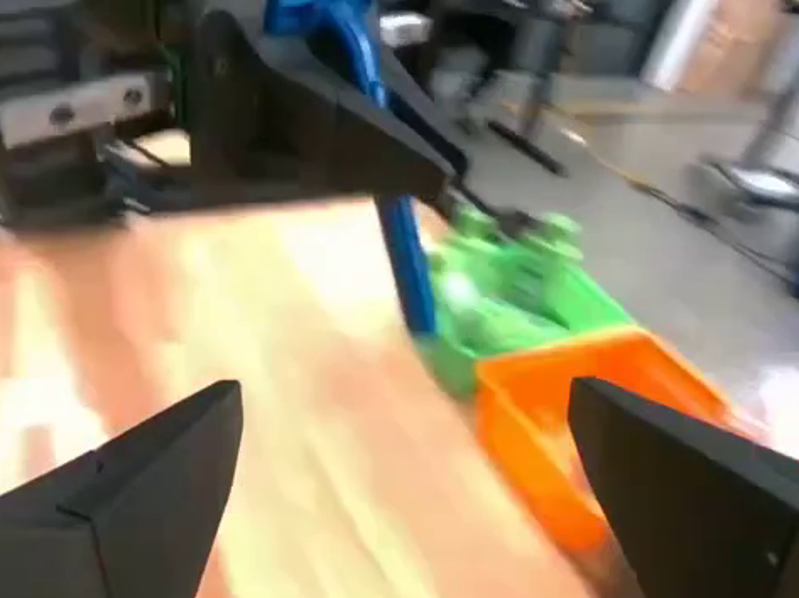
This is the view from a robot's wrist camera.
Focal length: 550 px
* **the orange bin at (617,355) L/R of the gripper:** right
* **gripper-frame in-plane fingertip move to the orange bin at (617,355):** 17.5 cm right and 12.1 cm down
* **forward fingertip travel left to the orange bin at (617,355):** 26.7 cm
